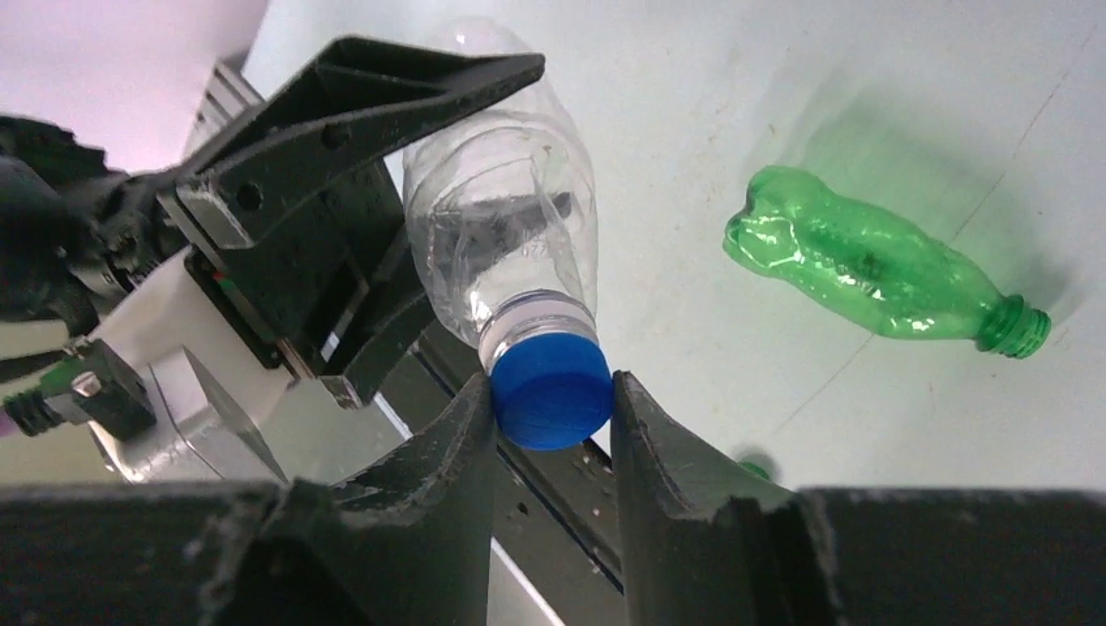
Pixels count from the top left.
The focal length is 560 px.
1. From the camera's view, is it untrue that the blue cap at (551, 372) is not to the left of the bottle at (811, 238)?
yes
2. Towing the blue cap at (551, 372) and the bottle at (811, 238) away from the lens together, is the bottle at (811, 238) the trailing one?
no
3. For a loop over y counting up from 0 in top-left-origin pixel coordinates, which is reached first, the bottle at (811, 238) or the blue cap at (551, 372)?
the bottle
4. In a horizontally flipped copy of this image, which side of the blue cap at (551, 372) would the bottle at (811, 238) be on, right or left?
left
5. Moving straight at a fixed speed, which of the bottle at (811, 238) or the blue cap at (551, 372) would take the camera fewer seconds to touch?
the blue cap
